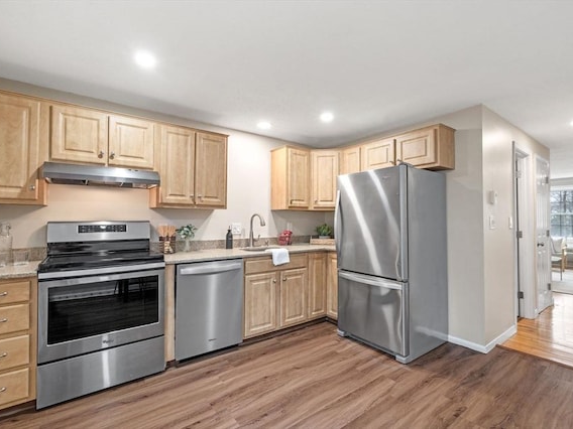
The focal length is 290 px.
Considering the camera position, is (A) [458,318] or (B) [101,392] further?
(A) [458,318]

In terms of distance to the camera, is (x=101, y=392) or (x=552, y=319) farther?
(x=552, y=319)

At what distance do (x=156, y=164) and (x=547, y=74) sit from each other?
343 cm

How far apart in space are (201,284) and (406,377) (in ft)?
6.38

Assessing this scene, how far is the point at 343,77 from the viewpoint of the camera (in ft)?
8.05

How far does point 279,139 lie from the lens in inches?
166

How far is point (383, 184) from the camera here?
9.48ft

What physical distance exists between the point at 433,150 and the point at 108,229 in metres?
3.25

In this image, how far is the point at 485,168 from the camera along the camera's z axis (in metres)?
3.02

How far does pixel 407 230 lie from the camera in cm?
279

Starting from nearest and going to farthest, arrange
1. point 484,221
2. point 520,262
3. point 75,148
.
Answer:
1. point 75,148
2. point 484,221
3. point 520,262

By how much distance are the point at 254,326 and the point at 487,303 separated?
2357 mm

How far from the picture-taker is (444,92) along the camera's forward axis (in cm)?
273

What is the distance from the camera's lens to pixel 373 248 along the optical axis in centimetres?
298

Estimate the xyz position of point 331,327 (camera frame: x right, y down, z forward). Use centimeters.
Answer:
(54, 138, 358)

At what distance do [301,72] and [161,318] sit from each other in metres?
2.37

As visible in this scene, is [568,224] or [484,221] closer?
[484,221]

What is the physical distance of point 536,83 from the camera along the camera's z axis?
2558 millimetres

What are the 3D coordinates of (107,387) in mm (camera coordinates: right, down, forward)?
(-1365, 1317, 2174)

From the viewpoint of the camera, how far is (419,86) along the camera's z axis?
103 inches

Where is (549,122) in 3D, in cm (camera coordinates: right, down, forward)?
(302, -106, 350)

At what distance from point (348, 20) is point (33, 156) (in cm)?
254

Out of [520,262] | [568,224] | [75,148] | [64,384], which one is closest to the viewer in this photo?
[64,384]
